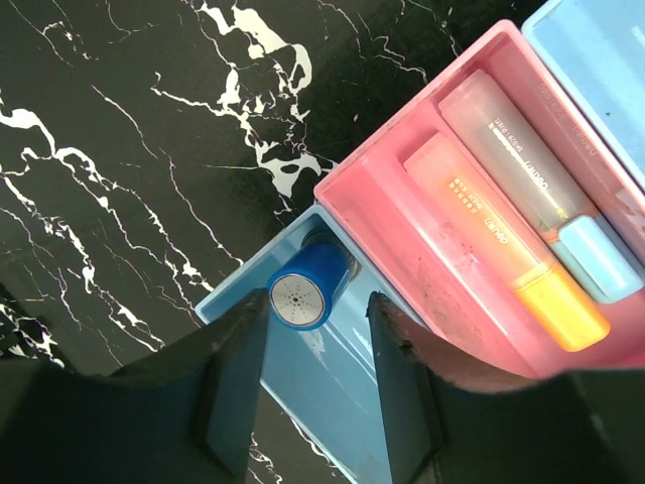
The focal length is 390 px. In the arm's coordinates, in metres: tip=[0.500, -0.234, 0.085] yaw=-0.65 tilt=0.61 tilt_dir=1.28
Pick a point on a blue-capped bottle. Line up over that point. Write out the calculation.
Blue-capped bottle: pixel (300, 292)
Where the gripper would land: (318, 296)
Offset right in the image ≈ -0.007 m
Offset up in the image ≈ 0.001 m
Image right, in the arm's axes = (cos(yaw), sin(yaw)) = (cos(-0.65), sin(-0.65)) = (0.796, -0.605)
Image up, in the arm's axes = (-sin(yaw), cos(yaw)) = (0.605, 0.796)
Move = offset right * image right + offset up * image up = -0.007 * (0.796, -0.605) + 0.001 * (0.605, 0.796) = (-0.005, 0.005) m
Target = tip + move = (0.500, -0.234) + (-0.005, 0.005) = (0.495, -0.229) m
Length of the move = sqrt((-0.005)^2 + 0.005^2) = 0.007 m
Lined up already (within 0.02 m)? 0.007 < 0.02, so yes
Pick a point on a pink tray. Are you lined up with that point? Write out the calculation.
Pink tray: pixel (403, 202)
Where the gripper would land: (318, 296)
Offset right in the image ≈ 0.026 m
Offset up in the image ≈ 0.026 m
Image right, in the arm's axes = (cos(yaw), sin(yaw)) = (cos(-0.65), sin(-0.65)) = (0.796, -0.605)
Image up, in the arm's axes = (-sin(yaw), cos(yaw)) = (0.605, 0.796)
Move = offset right * image right + offset up * image up = 0.026 * (0.796, -0.605) + 0.026 * (0.605, 0.796) = (0.036, 0.005) m
Target = tip + move = (0.500, -0.234) + (0.036, 0.005) = (0.536, -0.229) m
Length of the move = sqrt(0.036^2 + 0.005^2) = 0.036 m
Lined up (within 0.02 m)? 0.036 >= 0.02, so no
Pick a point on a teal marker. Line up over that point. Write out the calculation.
Teal marker: pixel (539, 197)
Where the gripper would land: (318, 296)
Offset right in the image ≈ 0.083 m
Offset up in the image ≈ 0.034 m
Image right, in the arm's axes = (cos(yaw), sin(yaw)) = (cos(-0.65), sin(-0.65)) = (0.796, -0.605)
Image up, in the arm's axes = (-sin(yaw), cos(yaw)) = (0.605, 0.796)
Move = offset right * image right + offset up * image up = 0.083 * (0.796, -0.605) + 0.034 * (0.605, 0.796) = (0.087, -0.023) m
Target = tip + move = (0.500, -0.234) + (0.087, -0.023) = (0.587, -0.257) m
Length of the move = sqrt(0.087^2 + (-0.023)^2) = 0.090 m
Lined up already (within 0.02 m)? 0.090 >= 0.02, so no
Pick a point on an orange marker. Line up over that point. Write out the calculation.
Orange marker: pixel (504, 253)
Where the gripper would land: (318, 296)
Offset right in the image ≈ 0.072 m
Offset up in the image ≈ 0.009 m
Image right, in the arm's axes = (cos(yaw), sin(yaw)) = (cos(-0.65), sin(-0.65)) = (0.796, -0.605)
Image up, in the arm's axes = (-sin(yaw), cos(yaw)) = (0.605, 0.796)
Move = offset right * image right + offset up * image up = 0.072 * (0.796, -0.605) + 0.009 * (0.605, 0.796) = (0.063, -0.036) m
Target = tip + move = (0.500, -0.234) + (0.063, -0.036) = (0.563, -0.270) m
Length of the move = sqrt(0.063^2 + (-0.036)^2) = 0.073 m
Lined up already (within 0.02 m)? 0.073 >= 0.02, so no
